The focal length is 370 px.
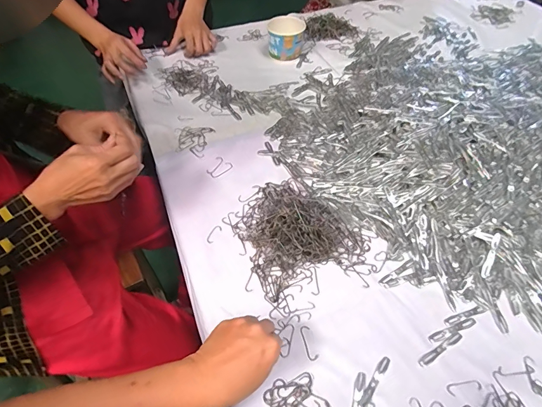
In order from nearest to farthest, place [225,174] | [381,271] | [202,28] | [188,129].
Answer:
[381,271]
[225,174]
[188,129]
[202,28]

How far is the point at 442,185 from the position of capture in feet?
1.86

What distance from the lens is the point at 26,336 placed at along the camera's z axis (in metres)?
0.55

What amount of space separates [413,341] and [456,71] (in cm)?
65.9

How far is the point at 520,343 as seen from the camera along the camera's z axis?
0.46 m

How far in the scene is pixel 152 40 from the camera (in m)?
0.96

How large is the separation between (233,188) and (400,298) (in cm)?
31.4

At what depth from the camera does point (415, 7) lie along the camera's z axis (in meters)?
1.10

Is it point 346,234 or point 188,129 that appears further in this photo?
point 188,129

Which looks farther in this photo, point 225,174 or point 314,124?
point 314,124

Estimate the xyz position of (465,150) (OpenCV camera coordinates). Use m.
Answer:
(0.312, -0.085, 0.587)

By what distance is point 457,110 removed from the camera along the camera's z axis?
65.3cm

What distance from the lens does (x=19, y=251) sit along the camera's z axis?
1.479 feet

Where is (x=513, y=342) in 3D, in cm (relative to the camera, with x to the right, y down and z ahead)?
(30.4, 17.5, 45.9)

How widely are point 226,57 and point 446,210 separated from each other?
65.9 cm

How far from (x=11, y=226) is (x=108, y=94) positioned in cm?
73.3

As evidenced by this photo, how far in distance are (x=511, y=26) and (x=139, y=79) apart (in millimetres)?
1009

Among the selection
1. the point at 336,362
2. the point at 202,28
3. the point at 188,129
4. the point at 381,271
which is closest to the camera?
the point at 336,362

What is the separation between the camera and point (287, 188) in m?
0.62

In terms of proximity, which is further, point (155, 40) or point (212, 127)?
point (155, 40)

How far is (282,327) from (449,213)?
0.30 m

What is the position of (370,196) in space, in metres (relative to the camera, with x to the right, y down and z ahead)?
(0.161, -0.011, 0.588)

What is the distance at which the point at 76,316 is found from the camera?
0.56m
